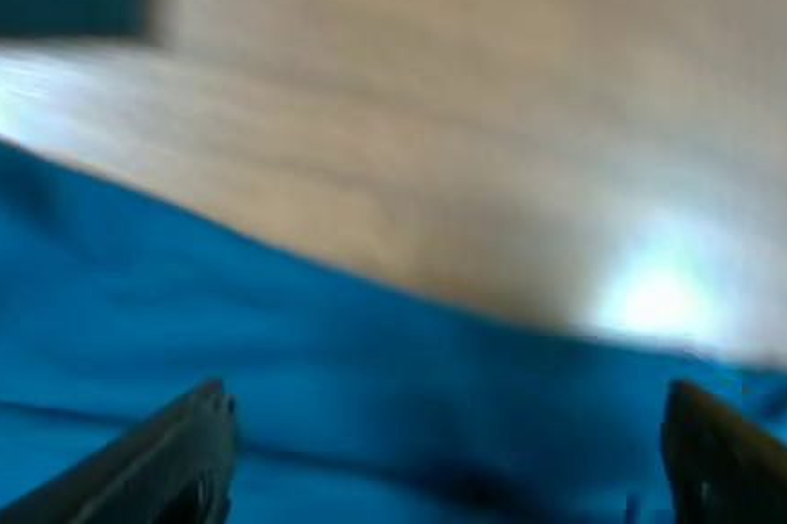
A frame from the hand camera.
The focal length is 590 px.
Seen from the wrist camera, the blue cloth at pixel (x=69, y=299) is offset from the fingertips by 16.6 cm left.
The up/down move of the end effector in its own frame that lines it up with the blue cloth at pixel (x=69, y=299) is 7.7 cm down.
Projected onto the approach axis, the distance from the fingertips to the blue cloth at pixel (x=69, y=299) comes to 13.6 cm.
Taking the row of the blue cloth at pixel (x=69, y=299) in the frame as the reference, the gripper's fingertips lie below it.
